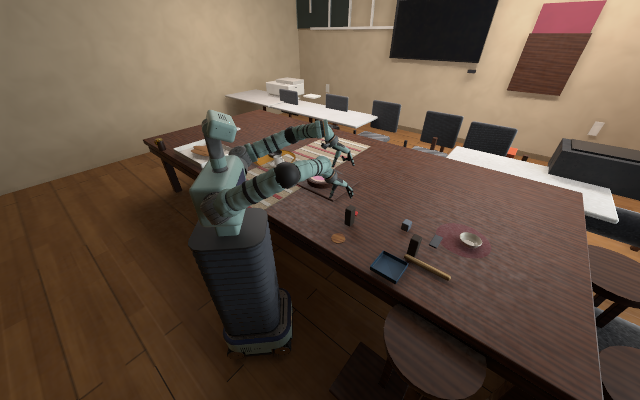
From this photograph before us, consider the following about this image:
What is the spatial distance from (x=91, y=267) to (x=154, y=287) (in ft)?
2.556

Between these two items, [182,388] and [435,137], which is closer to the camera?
[182,388]

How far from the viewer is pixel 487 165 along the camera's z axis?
2.463 metres

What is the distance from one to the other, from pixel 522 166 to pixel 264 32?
5.752 m

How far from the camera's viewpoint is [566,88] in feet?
12.186

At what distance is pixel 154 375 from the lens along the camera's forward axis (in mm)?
1622

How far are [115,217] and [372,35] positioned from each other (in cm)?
563.5

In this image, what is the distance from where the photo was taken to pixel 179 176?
3861 millimetres

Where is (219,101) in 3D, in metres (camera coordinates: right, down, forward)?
(-2.215, -2.171, 5.347)

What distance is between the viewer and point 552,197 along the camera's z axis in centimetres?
195.0

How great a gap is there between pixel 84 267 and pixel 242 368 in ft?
6.482

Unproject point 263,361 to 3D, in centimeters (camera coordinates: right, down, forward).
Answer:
(-39.3, 112.4, 168.8)

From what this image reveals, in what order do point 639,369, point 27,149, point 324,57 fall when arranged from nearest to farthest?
point 639,369
point 27,149
point 324,57

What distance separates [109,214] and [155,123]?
2254mm

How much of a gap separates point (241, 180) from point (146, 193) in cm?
313.7

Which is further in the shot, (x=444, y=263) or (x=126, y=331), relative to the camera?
(x=126, y=331)

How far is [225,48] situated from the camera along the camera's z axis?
504.2cm

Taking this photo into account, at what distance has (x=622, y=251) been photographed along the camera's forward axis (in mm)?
2511

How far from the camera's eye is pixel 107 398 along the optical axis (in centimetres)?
152.1

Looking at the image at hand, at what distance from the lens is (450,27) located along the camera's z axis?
4202 millimetres

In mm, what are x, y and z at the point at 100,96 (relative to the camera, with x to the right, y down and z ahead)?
(-3486, -1644, 3852)

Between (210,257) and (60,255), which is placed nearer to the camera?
(210,257)

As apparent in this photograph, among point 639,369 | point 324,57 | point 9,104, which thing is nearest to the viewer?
point 639,369
